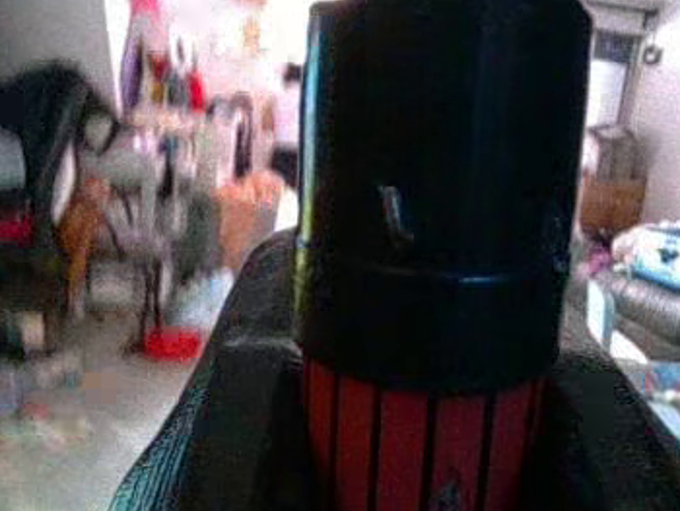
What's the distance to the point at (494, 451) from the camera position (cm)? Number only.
6.4

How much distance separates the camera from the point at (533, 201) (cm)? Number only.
5.9

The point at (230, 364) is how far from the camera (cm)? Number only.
7.2

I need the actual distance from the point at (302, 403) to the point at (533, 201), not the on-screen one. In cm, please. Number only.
2.6

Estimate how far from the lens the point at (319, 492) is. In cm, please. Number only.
6.7

